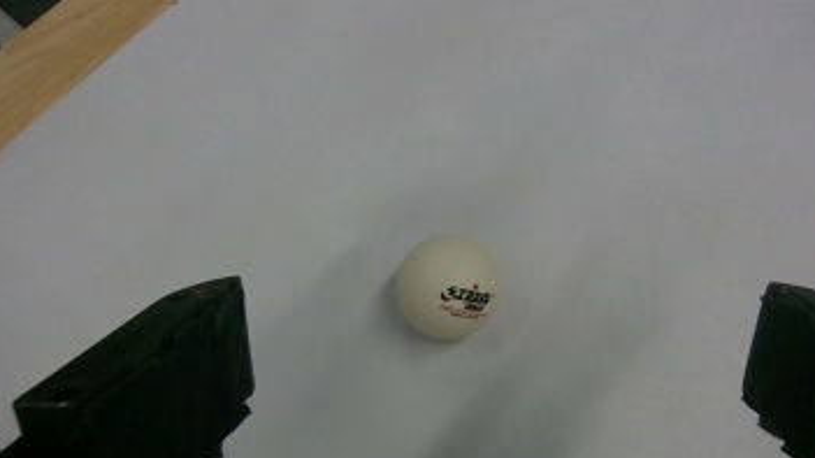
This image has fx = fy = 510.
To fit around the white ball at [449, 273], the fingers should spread 4 cm.
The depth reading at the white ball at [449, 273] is 18 cm.
